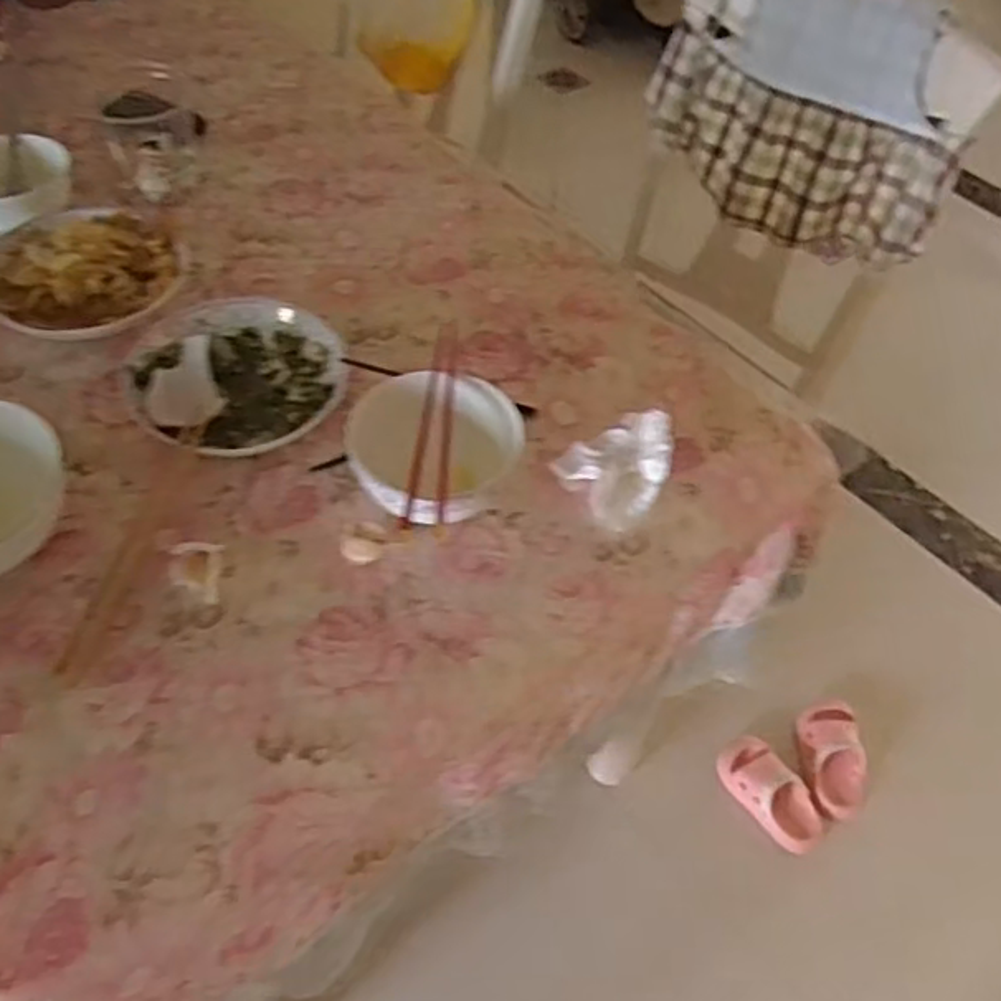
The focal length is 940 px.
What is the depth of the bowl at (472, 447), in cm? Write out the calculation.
Edges: (343, 442), (525, 442)
Actual size ≈ 14.7 cm
Size in the image = 525 - 343 = 182 px
Distance = focal length * actual size / size in the image = 940 * 14.7 / 182 = 75.9 cm
